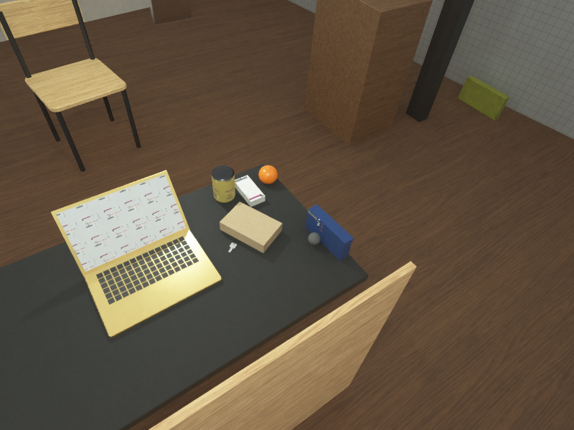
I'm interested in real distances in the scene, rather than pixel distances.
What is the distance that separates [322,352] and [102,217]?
0.710 m

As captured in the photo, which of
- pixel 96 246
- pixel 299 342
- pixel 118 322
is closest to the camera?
pixel 299 342

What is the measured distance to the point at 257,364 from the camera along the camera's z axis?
31.36 inches

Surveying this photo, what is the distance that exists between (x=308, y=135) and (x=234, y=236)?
1763 millimetres

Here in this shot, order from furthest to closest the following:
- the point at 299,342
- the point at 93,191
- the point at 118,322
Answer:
the point at 93,191 > the point at 118,322 > the point at 299,342

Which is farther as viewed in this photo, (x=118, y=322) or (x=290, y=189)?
(x=290, y=189)

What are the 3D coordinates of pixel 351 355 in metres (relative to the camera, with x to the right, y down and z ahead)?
(0.211, 0.455, 1.257)

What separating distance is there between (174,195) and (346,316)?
631 millimetres

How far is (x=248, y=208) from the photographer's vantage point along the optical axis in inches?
49.72

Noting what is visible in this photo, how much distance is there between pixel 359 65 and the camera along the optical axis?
2.373 meters

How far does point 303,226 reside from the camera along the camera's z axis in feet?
4.198

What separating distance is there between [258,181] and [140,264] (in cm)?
50.3

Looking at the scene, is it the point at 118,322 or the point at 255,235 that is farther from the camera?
the point at 255,235

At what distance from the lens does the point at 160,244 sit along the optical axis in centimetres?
117.9

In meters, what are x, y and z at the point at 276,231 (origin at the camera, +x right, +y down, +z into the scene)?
(-0.033, 0.053, 1.219)

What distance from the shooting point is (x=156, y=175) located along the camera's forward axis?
114.7cm

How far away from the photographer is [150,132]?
2.722 m

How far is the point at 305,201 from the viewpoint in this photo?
2381 mm

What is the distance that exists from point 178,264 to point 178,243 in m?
0.077

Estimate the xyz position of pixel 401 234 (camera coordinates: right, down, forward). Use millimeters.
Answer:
(667, 115, 2258)

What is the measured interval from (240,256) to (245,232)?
74 mm

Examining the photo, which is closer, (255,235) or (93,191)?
(255,235)

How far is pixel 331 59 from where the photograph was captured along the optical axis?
8.395ft
